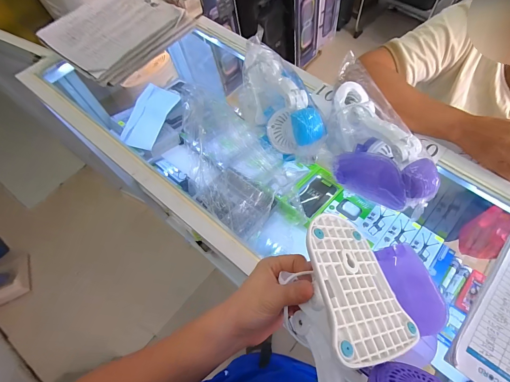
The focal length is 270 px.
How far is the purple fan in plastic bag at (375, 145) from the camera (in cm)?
41.9
